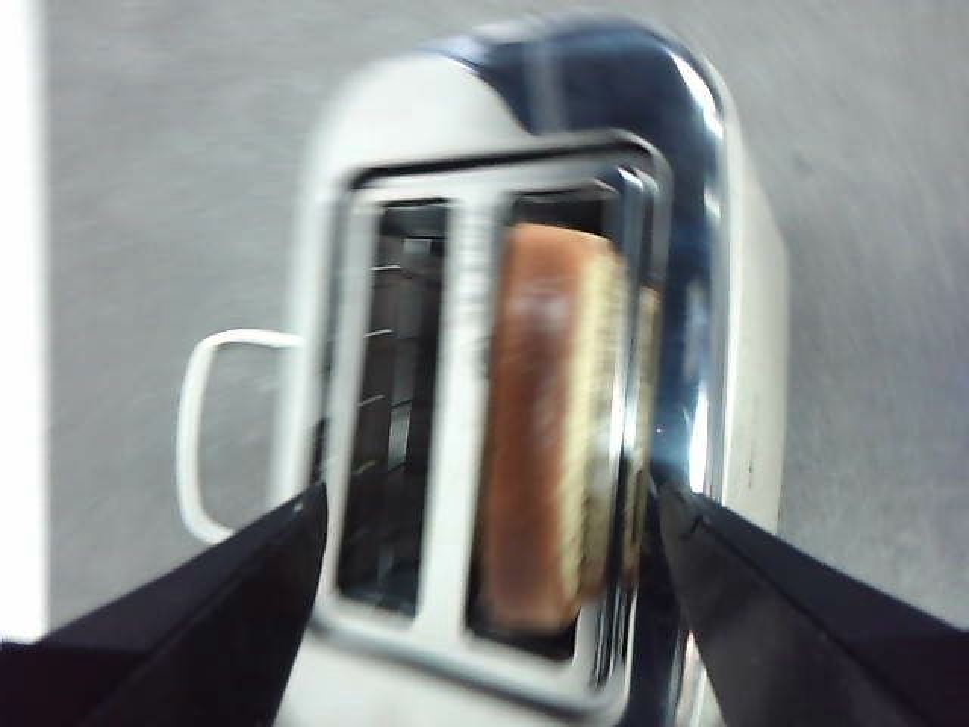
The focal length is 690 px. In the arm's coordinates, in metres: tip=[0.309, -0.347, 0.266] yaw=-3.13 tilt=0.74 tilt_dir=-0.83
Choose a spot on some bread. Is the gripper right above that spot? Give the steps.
Bread: pixel (545, 439)
Where the gripper would land: (495, 503)
Gap right in the picture ≈ -0.011 m (as if seen from straight overhead; perspective puts the point's pixel right of the landing spot)
Gap up in the picture ≈ 0.014 m
Picture right, in the arm's axes = (cos(yaw), sin(yaw)) = (cos(-3.13), sin(-3.13)) = (-1.000, -0.012)
Picture up, in the arm's axes = (-sin(yaw), cos(yaw)) = (0.012, -1.000)
Move = gap right * picture right + gap up * picture up = -0.011 * (-1.000, -0.012) + 0.014 * (0.012, -1.000) = (0.011, -0.014) m
Goal = tip + move = (0.309, -0.347) + (0.011, -0.014) = (0.320, -0.361) m
Distance to move = sqrt(0.011^2 + (-0.014)^2) = 0.018 m
Lined up (within 0.02 m)? 0.018 < 0.02, so yes
